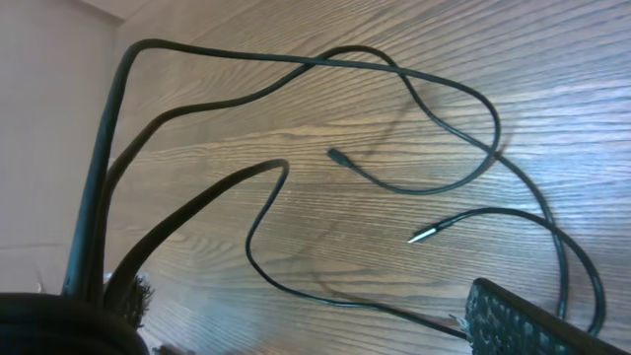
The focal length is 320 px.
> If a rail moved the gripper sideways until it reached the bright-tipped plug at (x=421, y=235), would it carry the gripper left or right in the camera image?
right
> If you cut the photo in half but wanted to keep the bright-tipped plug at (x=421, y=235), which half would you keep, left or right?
right
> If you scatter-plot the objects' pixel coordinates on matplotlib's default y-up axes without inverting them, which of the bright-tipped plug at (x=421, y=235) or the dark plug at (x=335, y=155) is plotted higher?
the bright-tipped plug
